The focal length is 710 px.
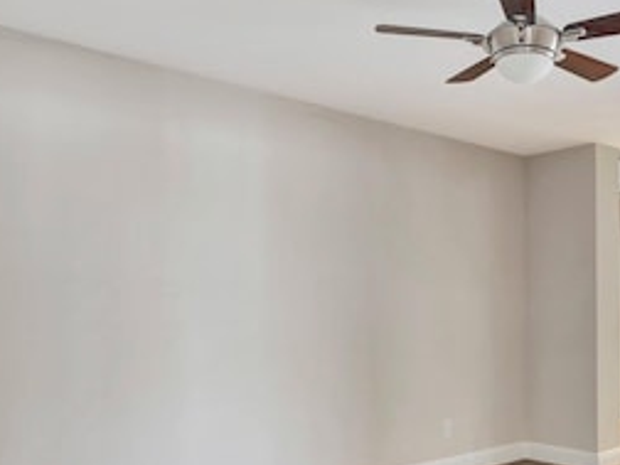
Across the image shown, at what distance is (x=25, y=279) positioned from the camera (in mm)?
3562

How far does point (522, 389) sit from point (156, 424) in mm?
2935

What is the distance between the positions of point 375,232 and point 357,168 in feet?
1.39

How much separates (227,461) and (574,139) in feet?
10.7

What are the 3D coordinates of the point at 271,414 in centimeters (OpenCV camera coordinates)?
(-20, 106, 417)

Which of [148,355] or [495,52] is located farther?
[148,355]

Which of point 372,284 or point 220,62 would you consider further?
point 372,284

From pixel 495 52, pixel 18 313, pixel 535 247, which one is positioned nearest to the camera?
pixel 495 52

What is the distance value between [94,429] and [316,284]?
1.45 metres

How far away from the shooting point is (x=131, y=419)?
375 centimetres

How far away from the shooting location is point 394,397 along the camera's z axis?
4.69 metres

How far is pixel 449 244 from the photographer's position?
16.7 feet

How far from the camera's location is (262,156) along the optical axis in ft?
14.1

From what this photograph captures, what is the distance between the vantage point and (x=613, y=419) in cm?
497

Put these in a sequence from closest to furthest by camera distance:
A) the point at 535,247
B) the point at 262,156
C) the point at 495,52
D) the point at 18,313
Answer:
the point at 495,52 → the point at 18,313 → the point at 262,156 → the point at 535,247

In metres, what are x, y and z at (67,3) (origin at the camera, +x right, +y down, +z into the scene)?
(-0.93, -0.91, 3.34)

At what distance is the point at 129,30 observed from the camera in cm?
358

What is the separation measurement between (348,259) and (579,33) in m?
2.41

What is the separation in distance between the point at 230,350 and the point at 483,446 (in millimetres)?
2227

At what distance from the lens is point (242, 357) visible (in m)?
4.11

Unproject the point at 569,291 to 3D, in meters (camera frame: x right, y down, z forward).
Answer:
(2.00, 0.45, 5.19)

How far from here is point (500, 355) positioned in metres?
5.31
